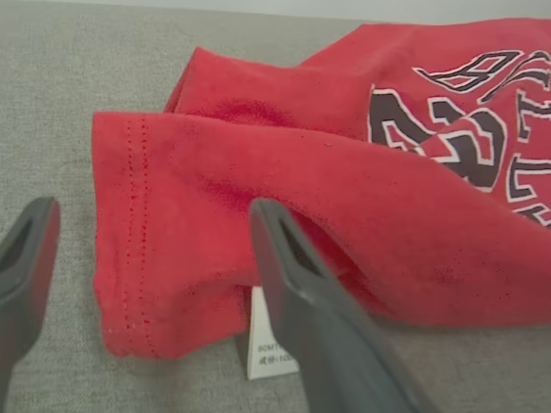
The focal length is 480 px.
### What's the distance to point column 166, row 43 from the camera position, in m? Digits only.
0.330

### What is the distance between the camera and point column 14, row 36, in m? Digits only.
0.285

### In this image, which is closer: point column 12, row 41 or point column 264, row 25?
point column 12, row 41

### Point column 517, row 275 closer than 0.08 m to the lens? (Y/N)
N

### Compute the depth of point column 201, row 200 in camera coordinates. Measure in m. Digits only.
0.157

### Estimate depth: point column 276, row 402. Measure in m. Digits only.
0.165

